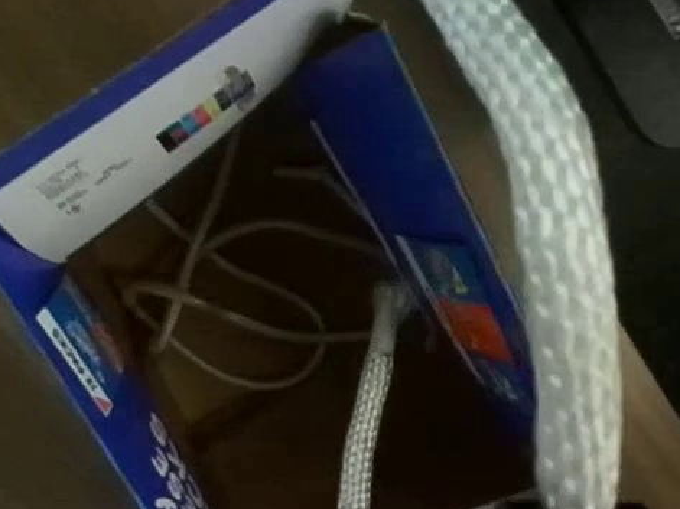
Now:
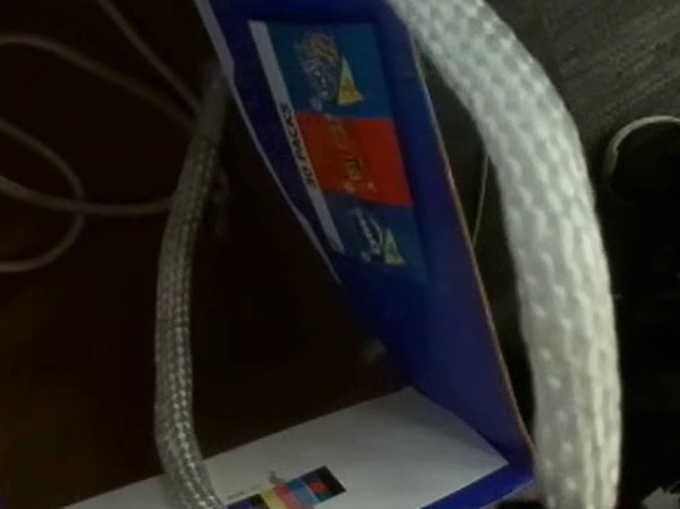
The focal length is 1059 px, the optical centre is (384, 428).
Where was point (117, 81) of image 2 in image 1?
[345, 239]
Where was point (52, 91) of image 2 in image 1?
[297, 253]
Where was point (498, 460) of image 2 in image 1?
out of view
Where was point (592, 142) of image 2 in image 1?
out of view
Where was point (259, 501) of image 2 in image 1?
out of view
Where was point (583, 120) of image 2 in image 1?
out of view
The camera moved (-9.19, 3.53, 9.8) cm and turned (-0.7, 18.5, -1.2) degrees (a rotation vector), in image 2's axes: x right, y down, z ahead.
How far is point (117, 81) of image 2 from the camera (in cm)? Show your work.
Same point in image 1: (345, 239)
Lens distortion: small
Corrected for the turn = (345, 239) rotated by (0.7, -18.5, 1.2) degrees = (-10, 208)
Parallax in x = -10 − 117 = -127 px
Pixels from centre = -10 − 384 = -394 px
Depth = (focal length × move right − pixels from centre × move ahead) ÷ parallax = (1059 × (-9.19) − (-394) × 9.8) ÷ (-127) = (-9732.21 − (-3861.2)) ÷ (-127) = -5871.01 ÷ (-127) = 46.2 cm
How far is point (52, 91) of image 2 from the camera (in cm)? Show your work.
Same point in image 1: (297, 253)
Lens distortion: small
Corrected for the turn = (297, 253) rotated by (0.7, -18.5, 1.2) degrees = (-66, 219)
Parallax in y = 219 − 91 = 128 px
Pixels from centre = 219 − 428 = -209 px
Depth = (focal length × move down − pixels from centre × move ahead) ÷ parallax = (1059 × 3.53 − (-209) × 9.8) ÷ 128 = (3738.27 − (-2048.2)) ÷ 128 = 5786.47 ÷ 128 = 45.2 cm
